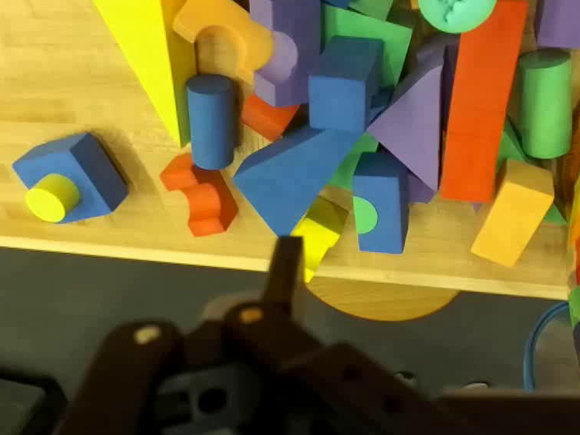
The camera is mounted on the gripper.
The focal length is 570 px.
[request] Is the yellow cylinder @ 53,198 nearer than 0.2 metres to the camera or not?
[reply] No
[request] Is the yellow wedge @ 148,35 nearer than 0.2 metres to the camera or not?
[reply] No
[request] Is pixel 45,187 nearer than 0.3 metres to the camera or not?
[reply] No
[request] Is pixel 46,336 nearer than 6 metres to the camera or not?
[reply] Yes
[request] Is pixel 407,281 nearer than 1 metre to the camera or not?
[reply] Yes
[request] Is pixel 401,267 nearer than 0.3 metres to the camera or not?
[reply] No
